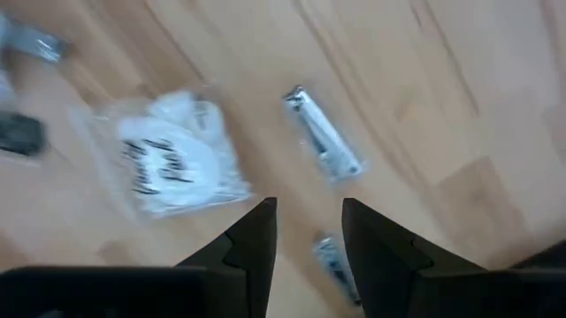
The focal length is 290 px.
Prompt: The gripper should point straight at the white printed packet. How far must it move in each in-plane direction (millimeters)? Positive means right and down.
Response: (-90, -1)

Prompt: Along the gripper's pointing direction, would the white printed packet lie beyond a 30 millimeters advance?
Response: yes

